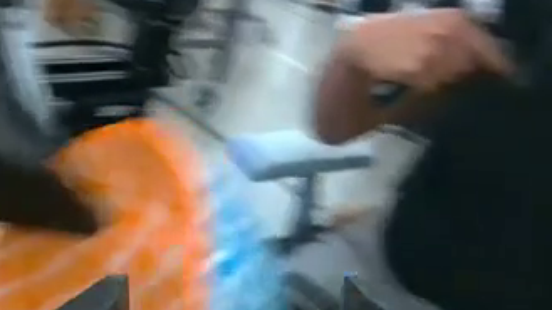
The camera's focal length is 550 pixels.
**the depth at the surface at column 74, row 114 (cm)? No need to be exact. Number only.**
68

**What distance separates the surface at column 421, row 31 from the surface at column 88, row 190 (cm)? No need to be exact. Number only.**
54

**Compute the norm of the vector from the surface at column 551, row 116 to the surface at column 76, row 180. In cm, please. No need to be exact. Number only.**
61

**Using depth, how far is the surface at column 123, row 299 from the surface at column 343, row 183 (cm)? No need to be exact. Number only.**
94

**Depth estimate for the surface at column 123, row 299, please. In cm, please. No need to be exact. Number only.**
9

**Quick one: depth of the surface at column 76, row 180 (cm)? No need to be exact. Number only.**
16

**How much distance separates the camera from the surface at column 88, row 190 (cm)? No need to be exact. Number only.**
16

